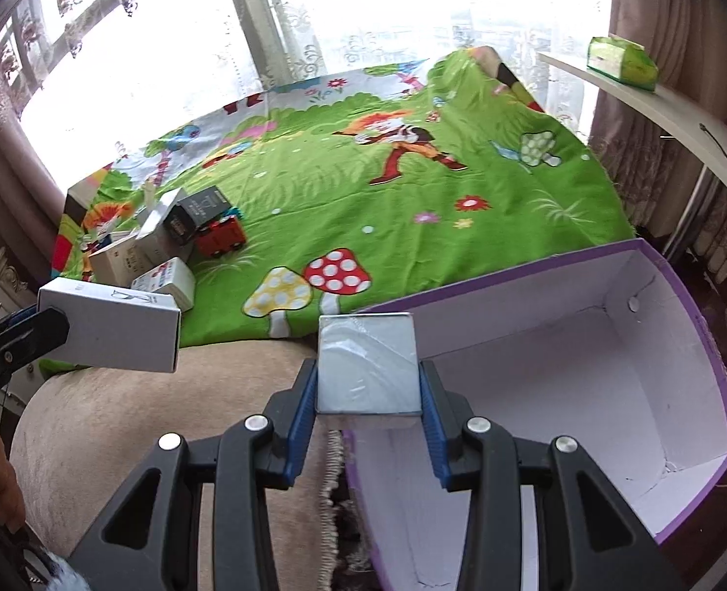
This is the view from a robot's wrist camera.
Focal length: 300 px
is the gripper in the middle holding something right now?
yes, it's holding a small pale box between its jaws.

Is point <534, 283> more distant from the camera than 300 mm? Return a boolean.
false

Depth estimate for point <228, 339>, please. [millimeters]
239 mm

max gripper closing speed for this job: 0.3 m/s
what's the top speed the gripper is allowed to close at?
0.3 m/s

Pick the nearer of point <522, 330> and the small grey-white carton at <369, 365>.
the small grey-white carton at <369, 365>

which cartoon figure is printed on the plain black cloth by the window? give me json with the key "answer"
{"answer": "the cloth is mostly green, not plain black, and it shows a cartoon figure with orange hair"}

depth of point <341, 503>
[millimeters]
163 mm

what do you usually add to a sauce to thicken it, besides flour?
cornstarch mixed with cold water

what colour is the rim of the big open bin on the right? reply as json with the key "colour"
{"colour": "purple"}

